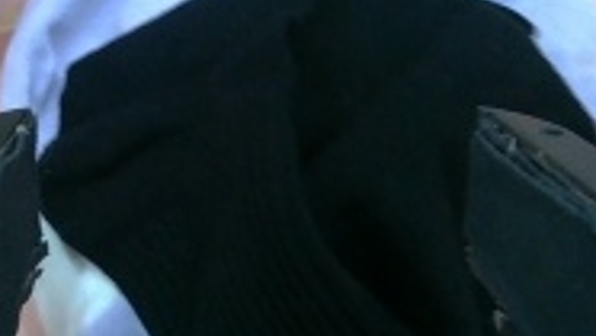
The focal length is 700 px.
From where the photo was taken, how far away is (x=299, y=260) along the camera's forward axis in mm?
139

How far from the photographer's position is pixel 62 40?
208 mm

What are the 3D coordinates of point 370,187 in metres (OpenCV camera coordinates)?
(0.014, 0.004, 0.145)

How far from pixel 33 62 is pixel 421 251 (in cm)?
12.9

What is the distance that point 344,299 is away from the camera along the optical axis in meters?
0.136

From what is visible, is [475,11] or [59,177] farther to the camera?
[59,177]

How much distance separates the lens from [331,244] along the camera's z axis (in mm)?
145

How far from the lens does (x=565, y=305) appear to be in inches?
3.32

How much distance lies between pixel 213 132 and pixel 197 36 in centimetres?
3.4

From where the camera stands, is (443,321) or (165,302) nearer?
(443,321)

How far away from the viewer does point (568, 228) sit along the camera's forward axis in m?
0.082

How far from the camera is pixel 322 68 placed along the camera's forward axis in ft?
0.551

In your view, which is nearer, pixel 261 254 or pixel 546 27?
pixel 261 254

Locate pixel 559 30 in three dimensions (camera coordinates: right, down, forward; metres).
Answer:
(0.076, -0.041, 0.218)

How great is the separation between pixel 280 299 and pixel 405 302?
0.024 m

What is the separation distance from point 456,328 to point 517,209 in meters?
0.052

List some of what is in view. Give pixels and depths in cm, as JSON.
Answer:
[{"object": "black ribbed cloth", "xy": [315, 212], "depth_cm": 14.6}]

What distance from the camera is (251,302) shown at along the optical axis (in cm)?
14.7
